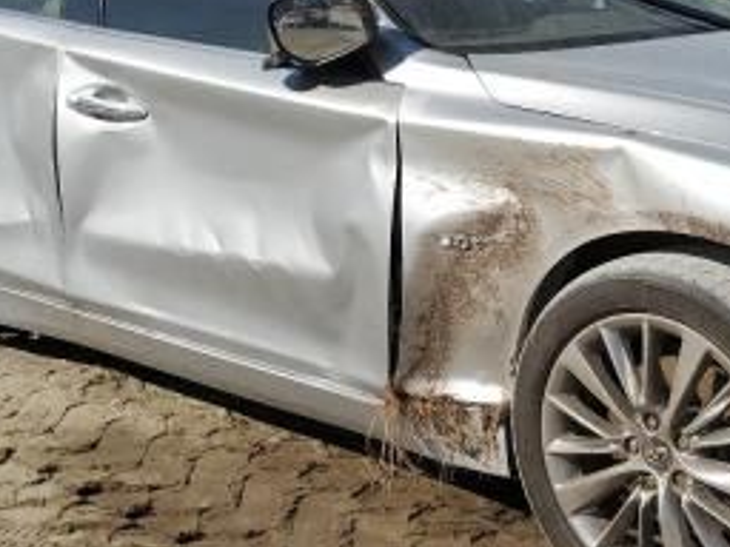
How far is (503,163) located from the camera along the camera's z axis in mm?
3534

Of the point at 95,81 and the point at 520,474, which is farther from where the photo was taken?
the point at 95,81

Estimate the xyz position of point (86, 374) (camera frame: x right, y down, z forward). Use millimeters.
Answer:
(-852, 311, 5173)

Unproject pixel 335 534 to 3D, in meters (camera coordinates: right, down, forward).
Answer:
(-0.07, 0.62, 3.95)

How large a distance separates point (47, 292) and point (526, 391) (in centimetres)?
176

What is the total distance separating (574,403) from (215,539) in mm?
1009

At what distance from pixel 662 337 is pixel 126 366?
235 cm

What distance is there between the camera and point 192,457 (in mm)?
4460

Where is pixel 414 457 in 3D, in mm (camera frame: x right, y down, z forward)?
(134, 487, 4364)

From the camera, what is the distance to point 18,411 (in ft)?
15.9

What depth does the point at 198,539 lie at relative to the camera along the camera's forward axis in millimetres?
3957

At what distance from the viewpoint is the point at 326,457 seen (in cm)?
442

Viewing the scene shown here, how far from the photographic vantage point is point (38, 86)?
15.2ft

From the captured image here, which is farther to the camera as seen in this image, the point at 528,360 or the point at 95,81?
the point at 95,81

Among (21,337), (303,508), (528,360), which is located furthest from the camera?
(21,337)

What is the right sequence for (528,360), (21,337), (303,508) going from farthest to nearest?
(21,337), (303,508), (528,360)

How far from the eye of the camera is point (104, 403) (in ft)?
16.1

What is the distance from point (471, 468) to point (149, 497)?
0.92 meters

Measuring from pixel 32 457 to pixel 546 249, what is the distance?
1.72 metres

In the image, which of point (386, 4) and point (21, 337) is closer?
point (386, 4)

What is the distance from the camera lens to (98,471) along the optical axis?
4.39 metres

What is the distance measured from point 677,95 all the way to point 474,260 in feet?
1.87

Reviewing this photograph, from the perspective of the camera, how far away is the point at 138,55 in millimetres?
4361
